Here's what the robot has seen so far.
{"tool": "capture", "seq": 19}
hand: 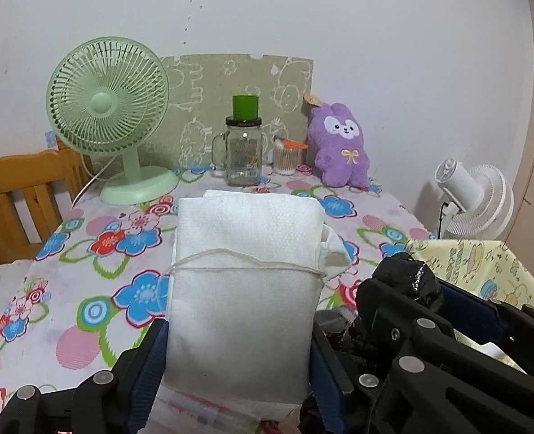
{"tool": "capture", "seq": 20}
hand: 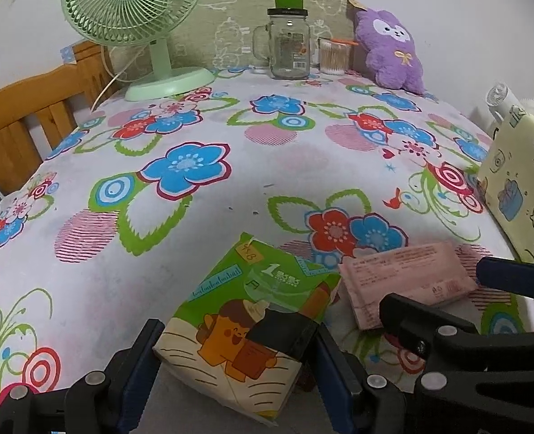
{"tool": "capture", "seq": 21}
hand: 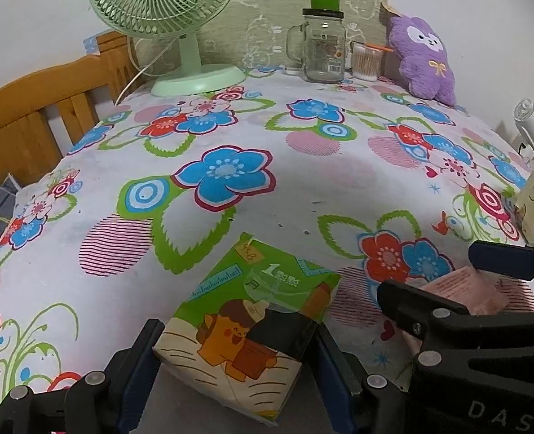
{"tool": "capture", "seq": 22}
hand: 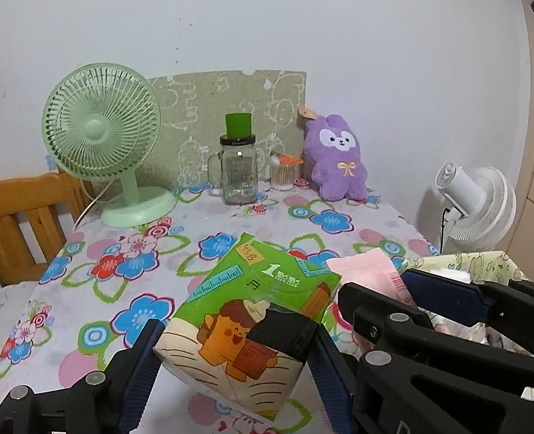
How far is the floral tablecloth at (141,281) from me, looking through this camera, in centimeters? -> Roughly 36.3 cm
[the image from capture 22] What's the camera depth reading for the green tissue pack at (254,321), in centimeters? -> Roughly 9.7 cm
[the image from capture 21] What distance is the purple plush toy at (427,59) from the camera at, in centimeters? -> Roughly 41.7 cm
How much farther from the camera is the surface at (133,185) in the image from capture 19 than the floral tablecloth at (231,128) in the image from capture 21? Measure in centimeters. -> 22.7 cm
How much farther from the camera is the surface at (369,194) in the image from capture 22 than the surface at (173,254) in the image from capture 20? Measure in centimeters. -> 49.6 cm
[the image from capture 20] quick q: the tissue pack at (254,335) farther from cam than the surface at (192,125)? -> No
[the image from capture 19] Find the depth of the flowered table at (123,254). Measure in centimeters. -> Roughly 36.2 cm
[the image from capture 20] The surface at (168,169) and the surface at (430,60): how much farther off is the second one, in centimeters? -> Roughly 33.6 cm
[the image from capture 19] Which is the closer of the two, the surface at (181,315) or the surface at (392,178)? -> The surface at (181,315)
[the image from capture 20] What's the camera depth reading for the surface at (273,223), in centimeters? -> Roughly 18.0 cm
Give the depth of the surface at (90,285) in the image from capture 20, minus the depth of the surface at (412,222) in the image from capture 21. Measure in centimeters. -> -4.3 cm
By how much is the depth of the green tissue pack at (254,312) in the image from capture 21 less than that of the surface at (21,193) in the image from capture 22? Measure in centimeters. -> 43.7 cm
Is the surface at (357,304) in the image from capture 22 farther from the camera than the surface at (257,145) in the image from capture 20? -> No
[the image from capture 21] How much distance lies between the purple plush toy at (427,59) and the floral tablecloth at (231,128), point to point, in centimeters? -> Roughly 44.4 cm
